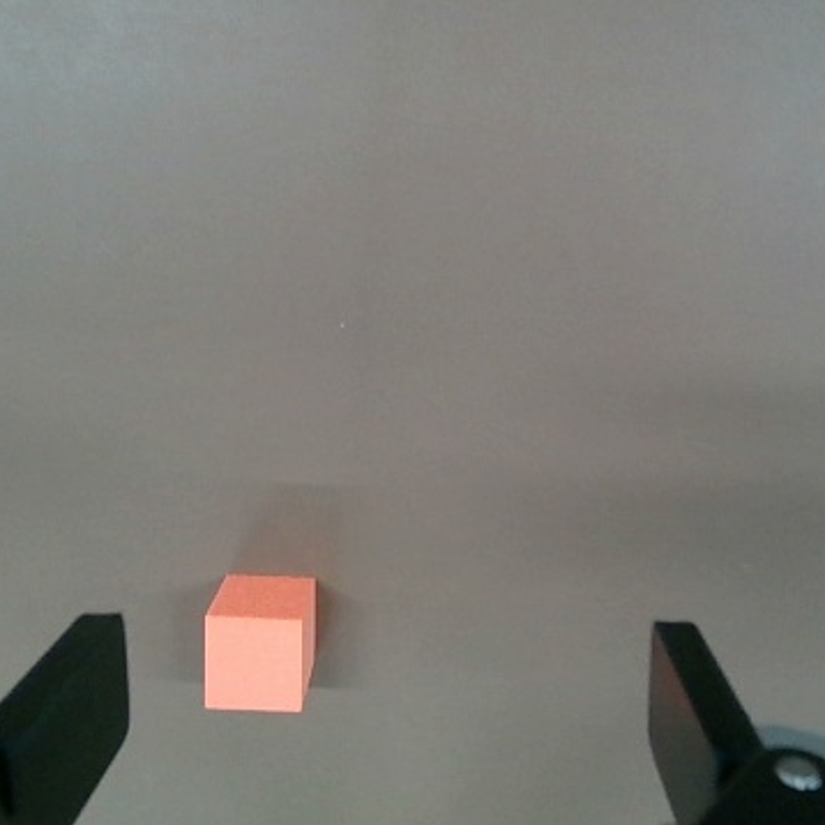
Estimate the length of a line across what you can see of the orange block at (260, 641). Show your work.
Physical size ≈ 8.4 cm
Edge pixels: (257, 710), (263, 574)
Apparent size = √((263 - 257)² + (710 - 574)²) = 136 px
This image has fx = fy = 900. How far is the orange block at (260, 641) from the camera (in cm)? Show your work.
Depth = focal length · physical size / apparent size = 900 · 8.4 / 136 = 55.6 cm
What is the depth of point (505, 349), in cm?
57.7
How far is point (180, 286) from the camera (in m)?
0.564
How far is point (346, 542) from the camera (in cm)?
59.7
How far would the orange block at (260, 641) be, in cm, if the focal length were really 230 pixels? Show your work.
Depth = focal length · physical size / apparent size = 230 · 8.4 / 136 = 14.2 cm
